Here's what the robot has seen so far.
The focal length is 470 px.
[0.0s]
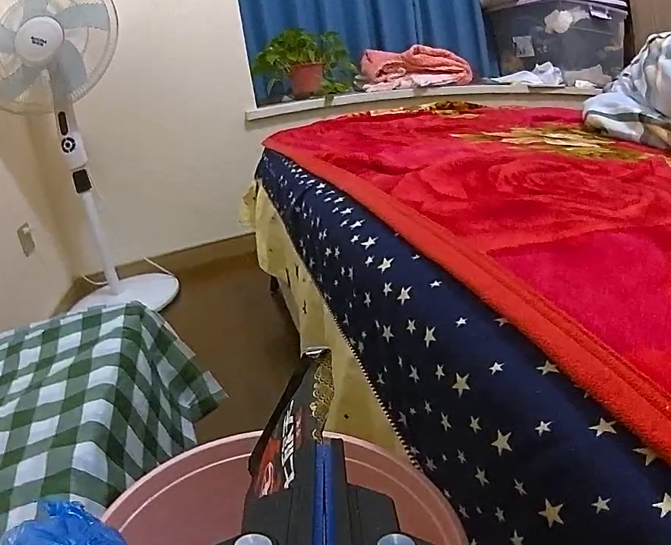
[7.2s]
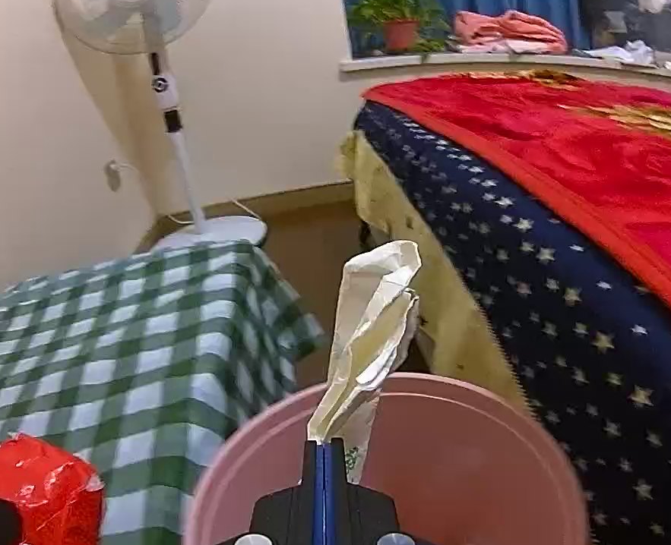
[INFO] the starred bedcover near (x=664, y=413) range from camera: 16.0 centimeters
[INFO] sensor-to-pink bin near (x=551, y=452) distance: 26.4 centimeters
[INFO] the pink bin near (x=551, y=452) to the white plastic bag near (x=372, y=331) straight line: 20.4 centimeters
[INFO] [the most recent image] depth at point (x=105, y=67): 129.0 centimeters
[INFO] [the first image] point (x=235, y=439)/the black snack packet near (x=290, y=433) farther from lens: point (x=235, y=439)
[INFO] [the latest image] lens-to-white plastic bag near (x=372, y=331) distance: 13.9 centimeters
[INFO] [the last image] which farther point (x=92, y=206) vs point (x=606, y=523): point (x=92, y=206)
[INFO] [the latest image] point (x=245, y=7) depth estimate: 133.5 centimeters
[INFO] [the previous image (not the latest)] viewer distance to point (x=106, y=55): 108.1 centimeters
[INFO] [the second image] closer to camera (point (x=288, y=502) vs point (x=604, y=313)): point (x=288, y=502)
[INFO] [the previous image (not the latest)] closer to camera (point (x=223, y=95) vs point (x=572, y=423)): point (x=572, y=423)
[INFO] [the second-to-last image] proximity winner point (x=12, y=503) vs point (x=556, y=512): point (x=556, y=512)
